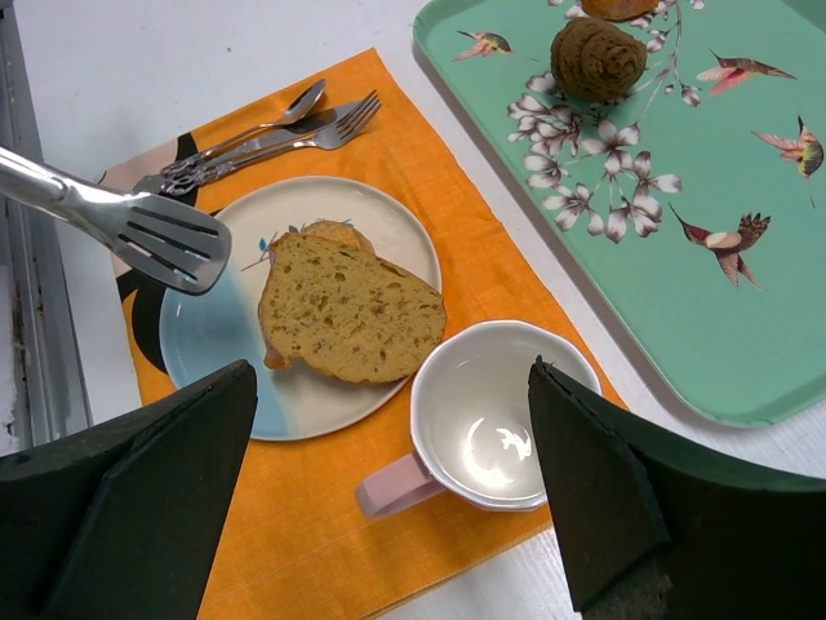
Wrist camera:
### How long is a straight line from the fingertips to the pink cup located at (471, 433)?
17.8 cm

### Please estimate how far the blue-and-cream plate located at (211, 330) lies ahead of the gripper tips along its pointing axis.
14.4 cm

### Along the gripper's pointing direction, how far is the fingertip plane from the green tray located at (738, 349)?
10.7 cm

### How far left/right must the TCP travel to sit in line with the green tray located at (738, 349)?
right by 21.5 cm

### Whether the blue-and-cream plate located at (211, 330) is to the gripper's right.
nope

